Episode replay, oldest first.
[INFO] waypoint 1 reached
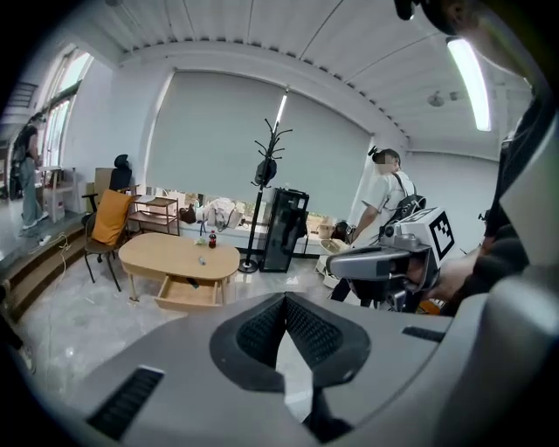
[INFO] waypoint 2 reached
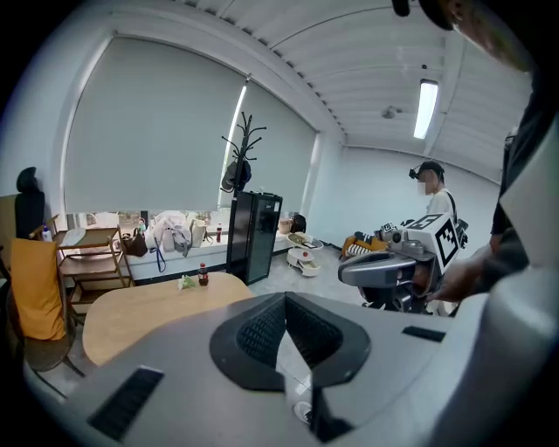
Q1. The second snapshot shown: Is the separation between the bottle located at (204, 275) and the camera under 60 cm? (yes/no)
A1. no

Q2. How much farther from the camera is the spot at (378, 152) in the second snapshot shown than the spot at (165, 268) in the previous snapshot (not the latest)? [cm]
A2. 181 cm

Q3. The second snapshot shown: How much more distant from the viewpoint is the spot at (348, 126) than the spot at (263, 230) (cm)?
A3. 93 cm

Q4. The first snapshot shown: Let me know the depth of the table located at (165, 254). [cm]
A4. 79 cm

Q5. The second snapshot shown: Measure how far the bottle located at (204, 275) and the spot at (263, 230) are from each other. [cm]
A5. 77 cm

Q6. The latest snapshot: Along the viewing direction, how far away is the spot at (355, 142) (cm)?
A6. 270 cm

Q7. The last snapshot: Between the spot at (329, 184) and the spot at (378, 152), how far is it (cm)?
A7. 146 cm

